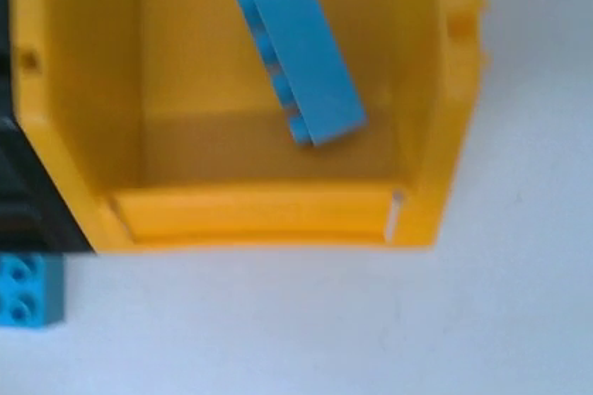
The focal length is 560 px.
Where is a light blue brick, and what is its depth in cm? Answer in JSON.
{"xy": [302, 43], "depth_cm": 18.5}
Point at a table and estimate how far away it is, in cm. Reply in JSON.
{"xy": [246, 339], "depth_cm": 22.9}
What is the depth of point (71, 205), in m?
0.18
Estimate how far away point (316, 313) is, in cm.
22.3
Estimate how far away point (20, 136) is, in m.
0.16
